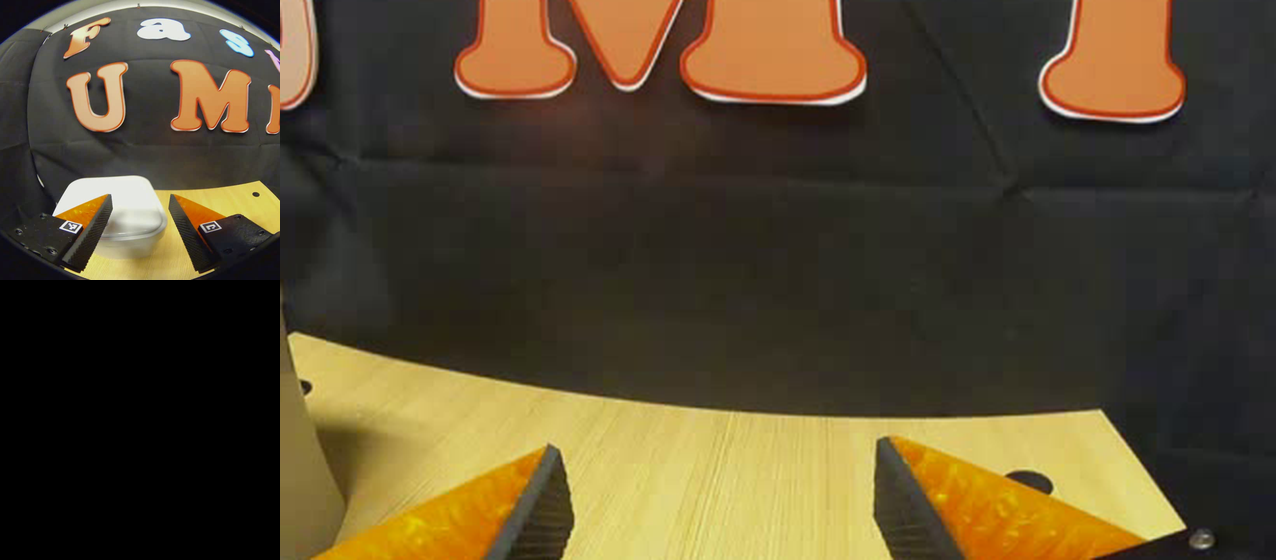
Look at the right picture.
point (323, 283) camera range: 59.5 cm.
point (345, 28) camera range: 43.6 cm.
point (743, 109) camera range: 45.9 cm.
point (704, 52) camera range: 43.5 cm.
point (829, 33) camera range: 42.3 cm.
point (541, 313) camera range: 58.2 cm.
